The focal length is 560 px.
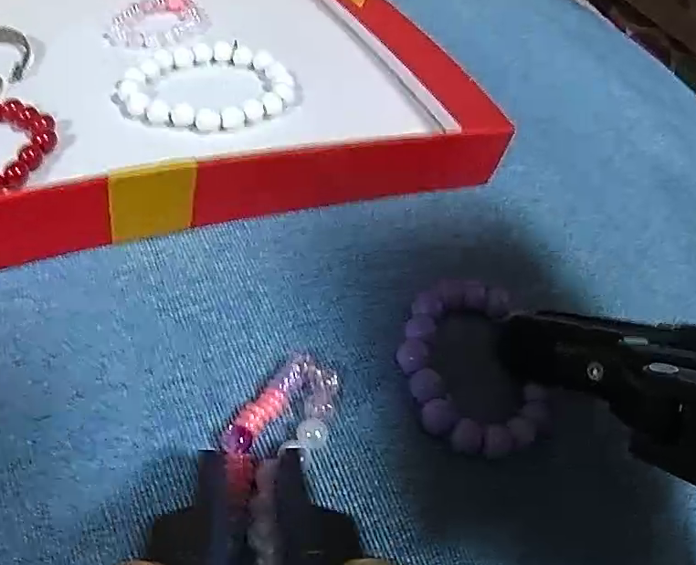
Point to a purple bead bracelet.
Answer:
(462,427)

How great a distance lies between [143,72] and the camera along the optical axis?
0.206m

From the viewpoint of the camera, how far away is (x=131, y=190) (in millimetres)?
145

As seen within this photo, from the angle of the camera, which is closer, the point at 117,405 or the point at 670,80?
the point at 117,405

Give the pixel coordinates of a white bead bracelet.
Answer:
(205, 88)

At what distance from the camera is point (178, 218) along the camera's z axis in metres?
0.164

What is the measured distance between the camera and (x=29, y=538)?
104 mm

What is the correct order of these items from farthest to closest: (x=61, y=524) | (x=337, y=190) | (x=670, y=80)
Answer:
(x=670, y=80) → (x=337, y=190) → (x=61, y=524)

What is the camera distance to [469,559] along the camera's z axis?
5.16 inches

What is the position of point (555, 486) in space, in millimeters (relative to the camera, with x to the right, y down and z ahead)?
(64, 58, 151)

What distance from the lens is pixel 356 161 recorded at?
180mm

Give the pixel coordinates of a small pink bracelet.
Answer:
(157, 19)

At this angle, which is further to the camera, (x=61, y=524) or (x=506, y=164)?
(x=506, y=164)

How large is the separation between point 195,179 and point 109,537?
0.099 meters

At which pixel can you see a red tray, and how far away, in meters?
(141,225), 0.159 meters

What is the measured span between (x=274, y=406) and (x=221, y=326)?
2.9cm

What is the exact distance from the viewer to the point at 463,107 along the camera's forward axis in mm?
229

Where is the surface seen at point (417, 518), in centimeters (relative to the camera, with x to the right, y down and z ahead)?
(2.0, 6.0, 13.4)

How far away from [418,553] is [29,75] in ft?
0.766

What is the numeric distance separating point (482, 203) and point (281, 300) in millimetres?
99

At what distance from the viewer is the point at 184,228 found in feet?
0.560
